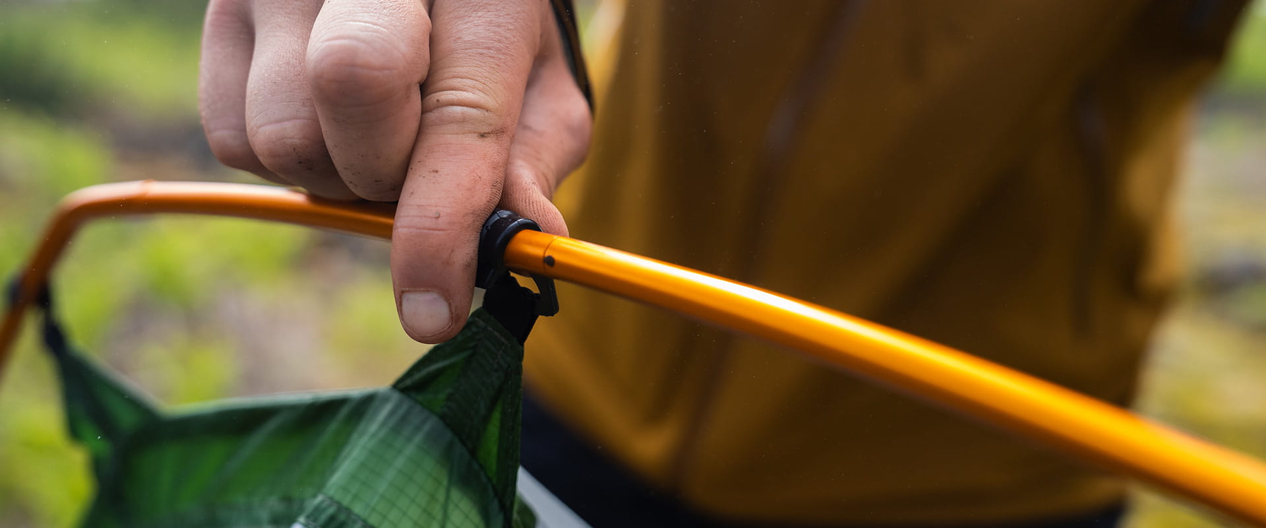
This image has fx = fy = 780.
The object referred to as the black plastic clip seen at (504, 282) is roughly 2.9 cm long.
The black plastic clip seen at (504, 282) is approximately 1.7 cm in width.
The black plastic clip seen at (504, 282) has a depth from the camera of 17.4 cm.
